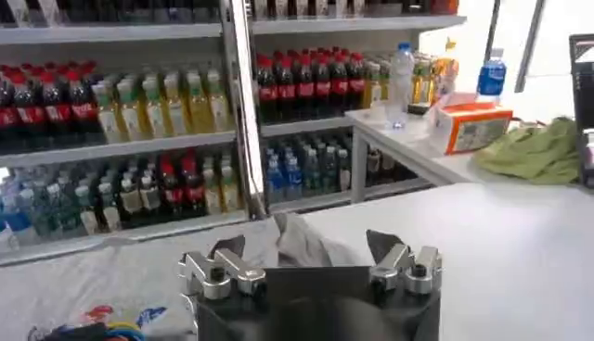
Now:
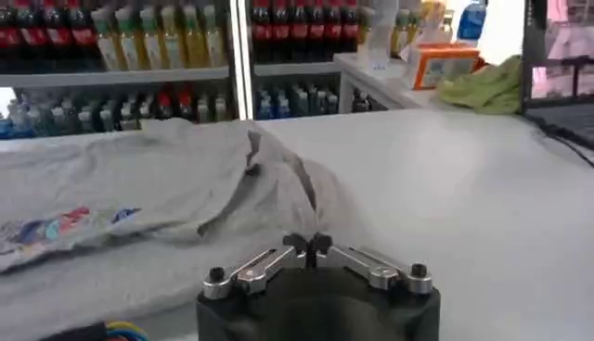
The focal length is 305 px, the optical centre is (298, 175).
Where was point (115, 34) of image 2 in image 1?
[116, 106]
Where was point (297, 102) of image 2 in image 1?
[306, 159]
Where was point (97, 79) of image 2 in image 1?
[97, 152]
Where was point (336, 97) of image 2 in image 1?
[346, 152]
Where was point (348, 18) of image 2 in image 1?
[354, 74]
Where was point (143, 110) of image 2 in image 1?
[145, 180]
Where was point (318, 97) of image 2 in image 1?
[328, 153]
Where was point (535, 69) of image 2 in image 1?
[588, 133]
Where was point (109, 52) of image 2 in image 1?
[111, 124]
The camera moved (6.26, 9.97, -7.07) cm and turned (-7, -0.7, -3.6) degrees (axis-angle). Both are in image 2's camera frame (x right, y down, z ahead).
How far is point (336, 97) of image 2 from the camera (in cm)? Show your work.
Match in image 1: (346, 152)
Lens distortion: small
Without the rotation = (346, 152) rotated by (7, 0.7, 3.6) degrees = (353, 117)
Disparity in y = 117 - 97 = 20 px
Pixels from centre = 117 - 175 = -58 px
Depth = (focal length * move down - pixels from centre * move ahead) / disparity = (305 * 9.97 - (-58) * (-7.07)) / 20 = (3040.85 - 410.06) / 20 = 2630.79 / 20 = 131.5 cm
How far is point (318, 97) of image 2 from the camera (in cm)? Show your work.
Match in image 1: (328, 153)
Lens distortion: small
Without the rotation = (328, 153) rotated by (7, 0.7, 3.6) degrees = (335, 117)
Disparity in y = 117 - 97 = 20 px
Pixels from centre = 117 - 175 = -58 px
Depth = (focal length * move down - pixels from centre * move ahead) / disparity = (305 * 9.97 - (-58) * (-7.07)) / 20 = (3040.85 - 410.06) / 20 = 2630.79 / 20 = 131.5 cm
